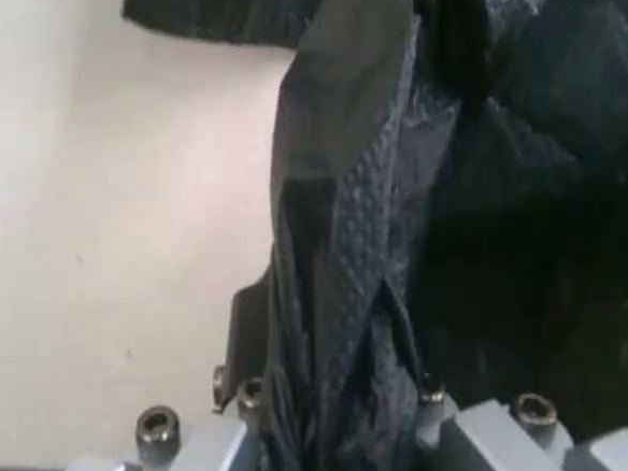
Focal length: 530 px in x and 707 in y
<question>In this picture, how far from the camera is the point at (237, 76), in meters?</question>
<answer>Looks like 0.396 m.</answer>
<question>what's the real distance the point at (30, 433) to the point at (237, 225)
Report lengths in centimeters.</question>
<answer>Roughly 24.1 cm.</answer>
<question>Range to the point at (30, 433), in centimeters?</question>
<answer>The point at (30, 433) sits about 46.2 cm away.</answer>
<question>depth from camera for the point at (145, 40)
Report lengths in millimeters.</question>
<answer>I'd estimate 359 mm.</answer>
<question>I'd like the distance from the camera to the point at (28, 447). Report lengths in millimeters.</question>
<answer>Somewhere near 466 mm.</answer>
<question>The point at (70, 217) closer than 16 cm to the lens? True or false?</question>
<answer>False.</answer>
